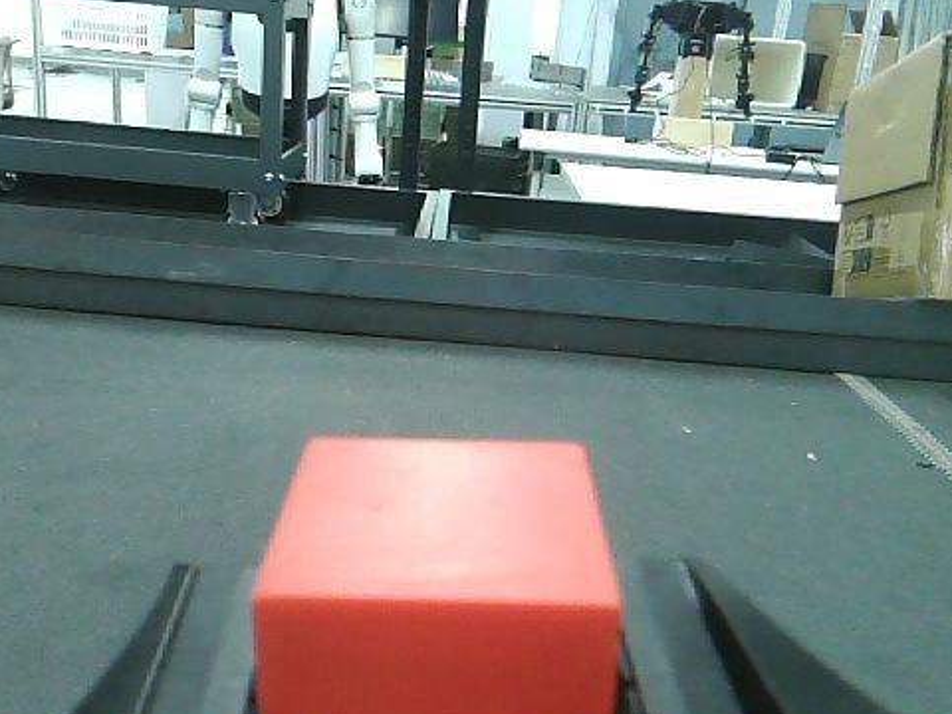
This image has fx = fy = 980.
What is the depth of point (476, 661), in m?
0.087
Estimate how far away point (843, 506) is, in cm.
70.7
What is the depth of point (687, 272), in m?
1.219
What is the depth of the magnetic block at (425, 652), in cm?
8.9
